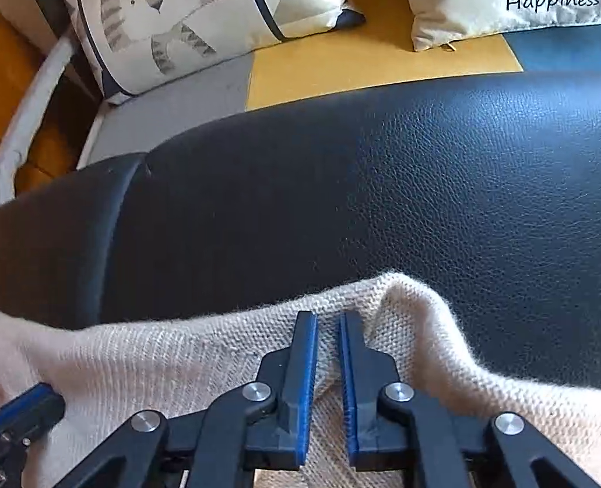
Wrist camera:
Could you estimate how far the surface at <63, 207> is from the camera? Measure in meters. 0.254 meters
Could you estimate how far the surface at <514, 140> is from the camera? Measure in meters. 0.138 meters
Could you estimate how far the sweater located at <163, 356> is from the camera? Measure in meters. 0.144 meters
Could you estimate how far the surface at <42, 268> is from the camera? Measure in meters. 0.240 meters
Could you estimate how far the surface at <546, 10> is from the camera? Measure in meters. 0.313 meters
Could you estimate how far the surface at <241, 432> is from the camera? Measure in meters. 0.066 meters
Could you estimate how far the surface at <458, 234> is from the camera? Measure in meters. 0.135 meters
